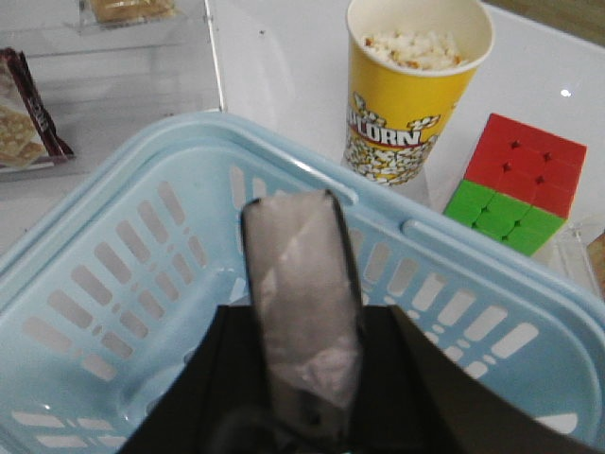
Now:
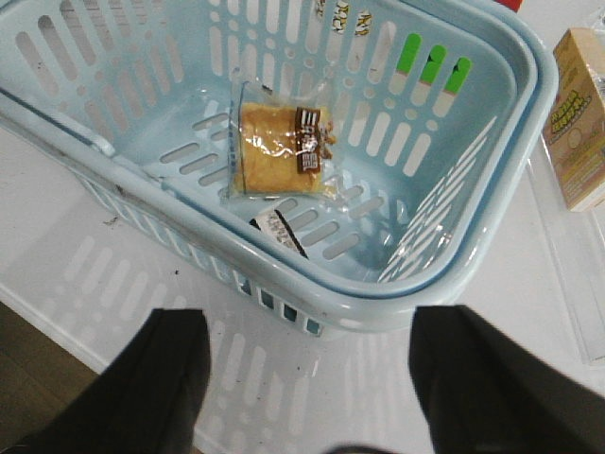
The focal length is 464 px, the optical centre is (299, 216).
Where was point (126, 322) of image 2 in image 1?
out of view
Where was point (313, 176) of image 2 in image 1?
hidden
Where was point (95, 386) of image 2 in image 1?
on the gripper
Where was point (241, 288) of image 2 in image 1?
out of view
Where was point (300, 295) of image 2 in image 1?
out of view
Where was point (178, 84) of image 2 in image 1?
[202, 270]
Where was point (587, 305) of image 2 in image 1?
out of view
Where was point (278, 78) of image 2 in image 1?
hidden
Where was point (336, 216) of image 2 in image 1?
hidden
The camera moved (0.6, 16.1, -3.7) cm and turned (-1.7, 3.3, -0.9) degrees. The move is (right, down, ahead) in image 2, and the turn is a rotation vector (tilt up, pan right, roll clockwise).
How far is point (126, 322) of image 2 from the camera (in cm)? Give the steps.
In image 1: out of view, so can't triangulate
Depth by eye ~ 36.6 cm
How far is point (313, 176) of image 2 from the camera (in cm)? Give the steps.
In image 1: hidden, so can't triangulate
Depth by eye ~ 38.2 cm
